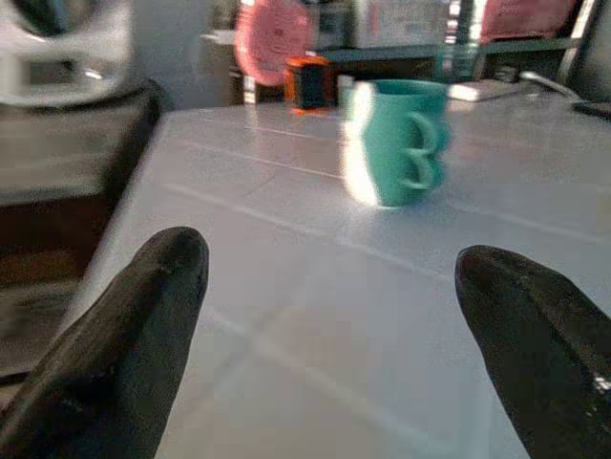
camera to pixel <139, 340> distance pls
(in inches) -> 2.4 in.
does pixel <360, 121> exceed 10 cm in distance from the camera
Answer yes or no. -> Yes.
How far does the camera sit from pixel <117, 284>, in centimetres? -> 7.2 cm.
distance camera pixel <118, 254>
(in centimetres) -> 27.5 cm.
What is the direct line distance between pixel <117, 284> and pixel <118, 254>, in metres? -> 0.227 m.
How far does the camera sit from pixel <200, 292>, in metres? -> 0.096 m.
